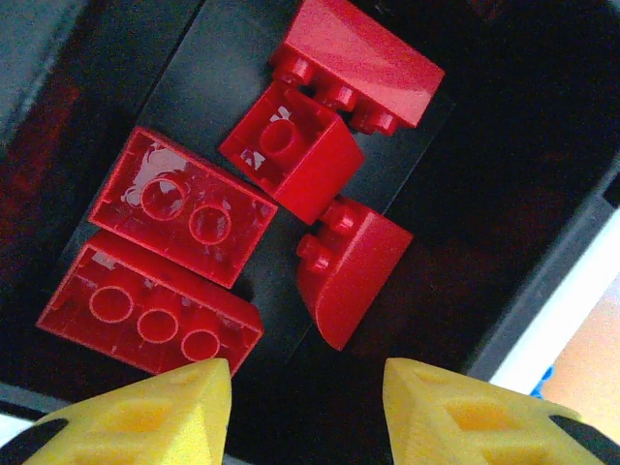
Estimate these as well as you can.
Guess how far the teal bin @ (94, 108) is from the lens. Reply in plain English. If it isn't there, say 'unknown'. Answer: unknown
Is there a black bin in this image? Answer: yes
